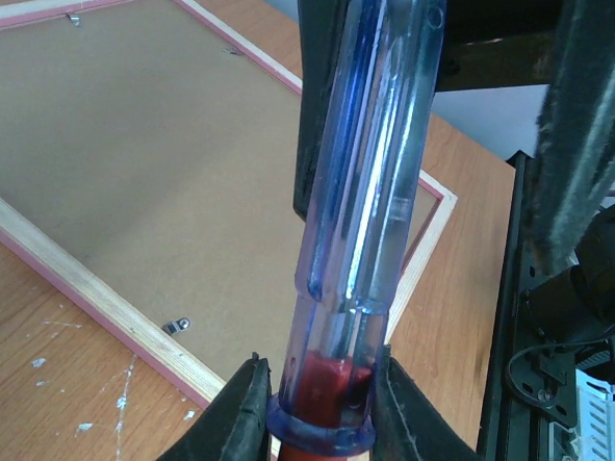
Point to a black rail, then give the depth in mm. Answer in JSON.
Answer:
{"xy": [503, 349], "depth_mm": 370}

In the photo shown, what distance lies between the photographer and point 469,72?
0.131m

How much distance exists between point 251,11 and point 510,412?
56.3cm

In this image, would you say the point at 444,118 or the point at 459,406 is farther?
the point at 444,118

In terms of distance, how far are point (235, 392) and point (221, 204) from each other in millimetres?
289

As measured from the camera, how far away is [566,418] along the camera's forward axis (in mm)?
343

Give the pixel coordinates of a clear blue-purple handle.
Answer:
(362, 171)

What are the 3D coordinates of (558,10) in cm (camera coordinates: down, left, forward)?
(-6.0, -6.8, 11.0)

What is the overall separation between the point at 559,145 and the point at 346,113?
3.7cm

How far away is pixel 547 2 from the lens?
10.9 centimetres

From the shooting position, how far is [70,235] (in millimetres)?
281

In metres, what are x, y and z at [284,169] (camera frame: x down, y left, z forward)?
(-0.060, 0.022, 0.402)

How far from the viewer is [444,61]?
0.431ft

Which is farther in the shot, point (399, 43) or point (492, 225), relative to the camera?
point (492, 225)

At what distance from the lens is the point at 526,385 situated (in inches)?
13.67

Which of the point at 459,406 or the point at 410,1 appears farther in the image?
the point at 459,406

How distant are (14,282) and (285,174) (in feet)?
0.770

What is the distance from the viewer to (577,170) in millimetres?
63

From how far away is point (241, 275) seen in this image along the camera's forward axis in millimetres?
316
